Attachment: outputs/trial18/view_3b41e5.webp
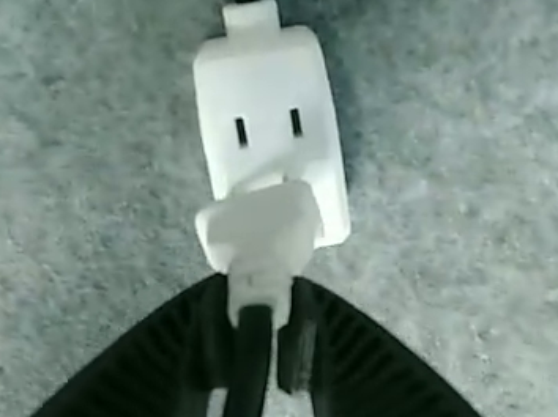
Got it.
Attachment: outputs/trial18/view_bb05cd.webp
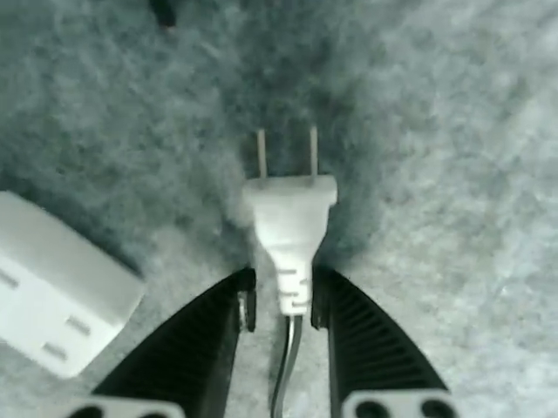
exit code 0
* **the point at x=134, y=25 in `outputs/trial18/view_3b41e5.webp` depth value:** 15.8 cm
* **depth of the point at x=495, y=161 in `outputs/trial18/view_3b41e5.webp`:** 17.2 cm
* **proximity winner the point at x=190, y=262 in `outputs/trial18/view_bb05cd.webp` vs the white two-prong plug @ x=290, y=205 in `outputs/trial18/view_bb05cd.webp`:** The white two-prong plug @ x=290, y=205 in `outputs/trial18/view_bb05cd.webp`
